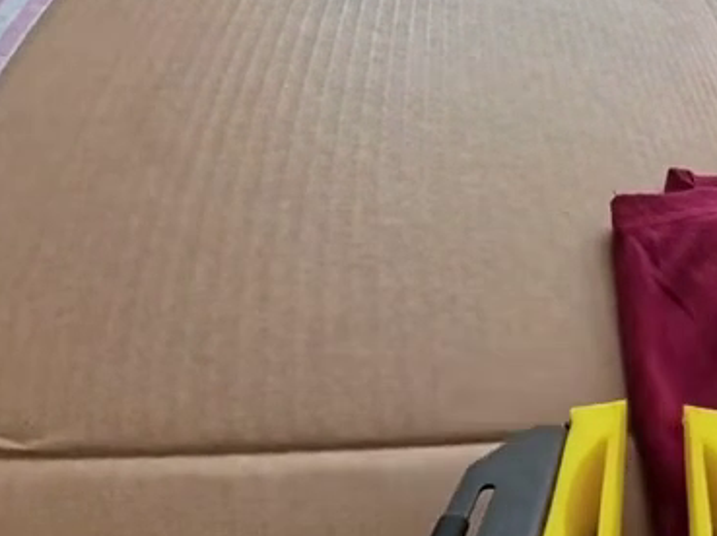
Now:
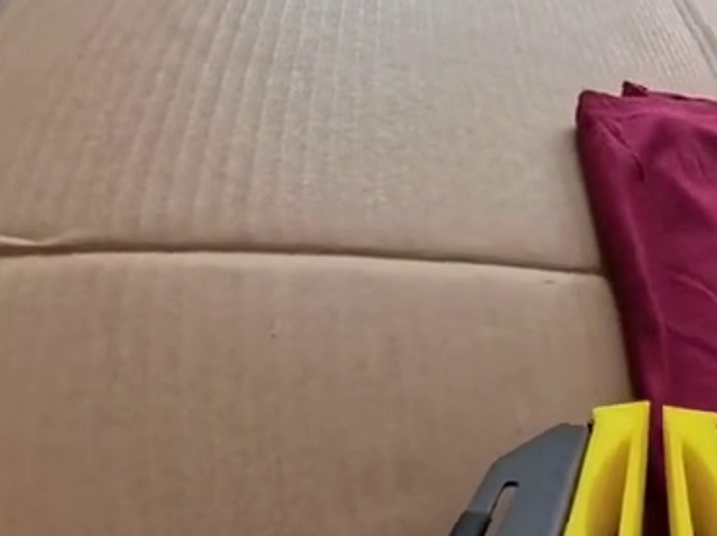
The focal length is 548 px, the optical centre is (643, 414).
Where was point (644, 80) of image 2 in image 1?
[692, 160]
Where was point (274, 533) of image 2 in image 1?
out of view
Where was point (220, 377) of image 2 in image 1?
out of view
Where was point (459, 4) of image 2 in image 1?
[479, 83]
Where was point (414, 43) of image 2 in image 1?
[424, 145]
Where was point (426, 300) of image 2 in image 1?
[432, 498]
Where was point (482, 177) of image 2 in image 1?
[498, 325]
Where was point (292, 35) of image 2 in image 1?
[281, 150]
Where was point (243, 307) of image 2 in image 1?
[237, 525]
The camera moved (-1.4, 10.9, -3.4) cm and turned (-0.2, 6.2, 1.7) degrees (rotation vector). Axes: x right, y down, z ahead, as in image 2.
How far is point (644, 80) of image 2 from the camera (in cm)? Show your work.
Match in image 1: (692, 160)
Lens distortion: too large to triangulate
Estimated depth ≈ 52.4 cm
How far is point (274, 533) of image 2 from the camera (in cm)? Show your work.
Match in image 1: out of view, so can't triangulate
Estimated depth ≈ 20.2 cm
